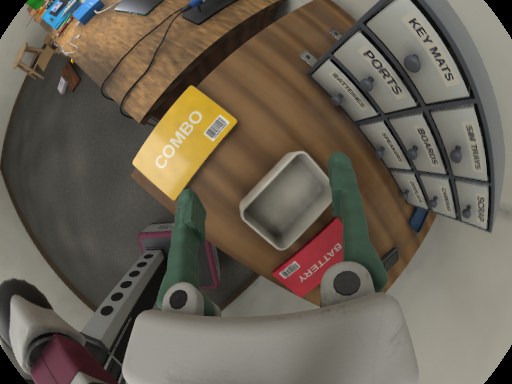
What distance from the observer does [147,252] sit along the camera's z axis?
0.785m

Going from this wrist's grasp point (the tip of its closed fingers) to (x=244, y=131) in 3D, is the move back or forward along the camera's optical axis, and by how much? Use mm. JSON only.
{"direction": "forward", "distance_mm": 98}

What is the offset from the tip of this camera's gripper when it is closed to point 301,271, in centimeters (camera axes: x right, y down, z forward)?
(7.2, 13.8, 13.8)

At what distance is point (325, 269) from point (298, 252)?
0.070 m

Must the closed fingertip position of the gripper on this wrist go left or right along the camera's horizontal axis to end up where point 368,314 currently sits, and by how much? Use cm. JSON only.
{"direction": "right", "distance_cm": 2.2}

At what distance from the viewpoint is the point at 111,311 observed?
13.90 inches

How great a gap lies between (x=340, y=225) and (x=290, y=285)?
0.434ft

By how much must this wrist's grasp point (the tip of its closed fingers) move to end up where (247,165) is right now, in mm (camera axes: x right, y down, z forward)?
(-16, -31, 107)

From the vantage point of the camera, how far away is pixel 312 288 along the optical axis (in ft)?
0.933

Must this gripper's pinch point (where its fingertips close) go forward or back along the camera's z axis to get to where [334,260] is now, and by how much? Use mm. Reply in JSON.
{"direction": "forward", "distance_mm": 143}

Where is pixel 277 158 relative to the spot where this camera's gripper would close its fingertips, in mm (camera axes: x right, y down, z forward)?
(25, -42, 110)

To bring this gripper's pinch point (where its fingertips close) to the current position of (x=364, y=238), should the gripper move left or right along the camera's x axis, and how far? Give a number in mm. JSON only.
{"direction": "right", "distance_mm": 39}

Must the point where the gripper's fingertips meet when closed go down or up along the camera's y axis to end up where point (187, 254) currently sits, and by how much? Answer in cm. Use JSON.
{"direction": "down", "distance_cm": 3.9}

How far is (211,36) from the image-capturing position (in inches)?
9.87

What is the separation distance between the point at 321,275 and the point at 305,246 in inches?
2.95

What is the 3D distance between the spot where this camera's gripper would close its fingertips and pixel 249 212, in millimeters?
119

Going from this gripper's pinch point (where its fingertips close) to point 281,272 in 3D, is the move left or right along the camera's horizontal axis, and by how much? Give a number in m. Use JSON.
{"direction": "right", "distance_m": 0.037}

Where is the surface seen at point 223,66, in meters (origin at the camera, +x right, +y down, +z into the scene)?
(-0.047, -0.182, 0.213)

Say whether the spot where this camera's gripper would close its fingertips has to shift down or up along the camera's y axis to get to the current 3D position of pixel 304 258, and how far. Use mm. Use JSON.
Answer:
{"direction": "down", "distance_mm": 112}

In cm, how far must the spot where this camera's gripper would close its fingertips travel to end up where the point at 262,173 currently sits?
11.3
